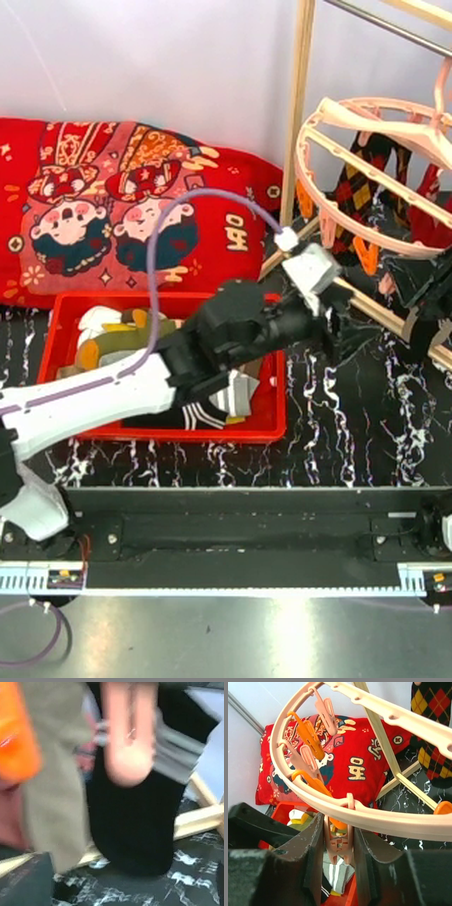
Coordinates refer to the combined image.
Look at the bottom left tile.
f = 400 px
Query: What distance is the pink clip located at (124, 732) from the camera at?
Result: Estimated at 4.7 inches.
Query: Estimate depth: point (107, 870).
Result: 20.6 inches, roughly.
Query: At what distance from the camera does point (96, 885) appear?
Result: Somewhere near 20.0 inches.
